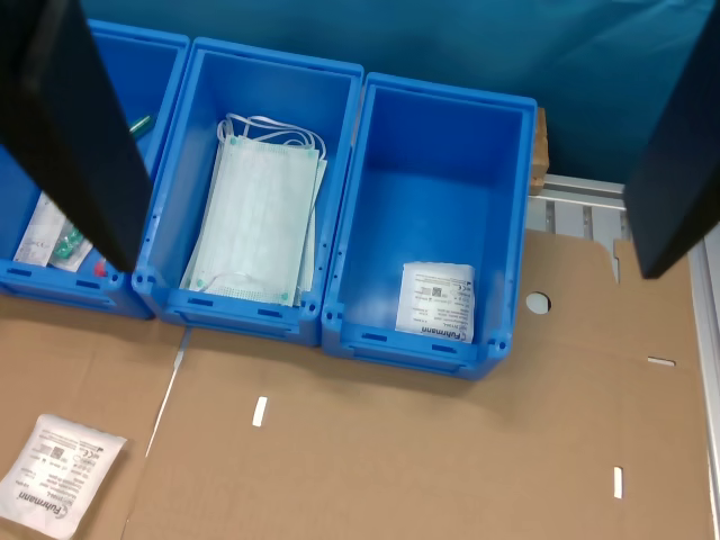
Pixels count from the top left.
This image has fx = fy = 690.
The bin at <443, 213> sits seven hundred three millimetres from the camera.
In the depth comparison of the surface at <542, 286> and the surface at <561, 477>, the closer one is the surface at <561, 477>.
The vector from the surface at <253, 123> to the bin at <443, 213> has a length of two hundred ten millimetres.
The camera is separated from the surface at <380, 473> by five hundred eighty-eight millimetres.
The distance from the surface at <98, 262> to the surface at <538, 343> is four hundred nineteen millimetres.
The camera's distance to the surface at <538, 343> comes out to six hundred fifty-nine millimetres.
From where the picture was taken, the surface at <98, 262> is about six hundred forty-nine millimetres away.
